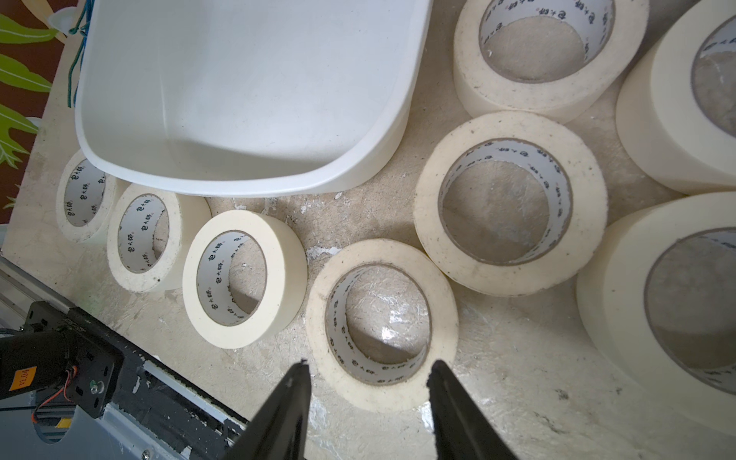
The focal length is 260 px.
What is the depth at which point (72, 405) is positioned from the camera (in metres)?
0.316

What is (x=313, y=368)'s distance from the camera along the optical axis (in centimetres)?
23.9

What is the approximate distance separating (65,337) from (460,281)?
478 millimetres

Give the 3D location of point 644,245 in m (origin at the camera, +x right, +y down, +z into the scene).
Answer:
(0.160, 0.008, 0.148)

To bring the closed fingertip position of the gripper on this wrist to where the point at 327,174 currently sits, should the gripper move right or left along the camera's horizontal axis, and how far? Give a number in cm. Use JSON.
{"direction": "left", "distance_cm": 2.3}

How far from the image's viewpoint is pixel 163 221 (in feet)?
1.051

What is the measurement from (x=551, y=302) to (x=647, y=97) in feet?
0.437

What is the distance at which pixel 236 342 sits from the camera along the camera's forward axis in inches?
8.83

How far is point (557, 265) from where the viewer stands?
6.26 inches

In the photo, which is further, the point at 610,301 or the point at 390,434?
the point at 390,434

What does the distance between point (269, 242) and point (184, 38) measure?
0.282 meters

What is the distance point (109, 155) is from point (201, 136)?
93mm

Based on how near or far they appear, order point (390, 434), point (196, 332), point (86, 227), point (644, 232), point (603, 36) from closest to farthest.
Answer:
point (644, 232)
point (603, 36)
point (390, 434)
point (196, 332)
point (86, 227)

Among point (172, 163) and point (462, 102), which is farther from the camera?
point (172, 163)

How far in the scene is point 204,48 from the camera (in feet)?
1.067

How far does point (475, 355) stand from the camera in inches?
7.88

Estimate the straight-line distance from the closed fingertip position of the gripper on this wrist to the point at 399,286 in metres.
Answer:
0.132

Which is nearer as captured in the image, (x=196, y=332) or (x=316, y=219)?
(x=316, y=219)

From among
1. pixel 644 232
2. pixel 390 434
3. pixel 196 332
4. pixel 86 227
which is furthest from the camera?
pixel 86 227

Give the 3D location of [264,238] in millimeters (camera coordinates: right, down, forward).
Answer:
(-89, 8, 227)

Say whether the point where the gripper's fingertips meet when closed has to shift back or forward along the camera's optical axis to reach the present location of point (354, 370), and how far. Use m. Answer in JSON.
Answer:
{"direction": "forward", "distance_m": 0.101}

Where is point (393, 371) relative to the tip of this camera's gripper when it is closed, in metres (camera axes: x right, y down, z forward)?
(0.021, 0.052, 0.106)

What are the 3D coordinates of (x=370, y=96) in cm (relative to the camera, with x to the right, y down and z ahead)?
(0.5, -11.9, 24.7)

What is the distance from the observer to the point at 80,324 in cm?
34.0

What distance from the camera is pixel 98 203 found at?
360 millimetres

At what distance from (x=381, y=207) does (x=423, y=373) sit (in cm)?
12.8

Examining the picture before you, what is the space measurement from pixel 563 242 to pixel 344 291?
0.160 m
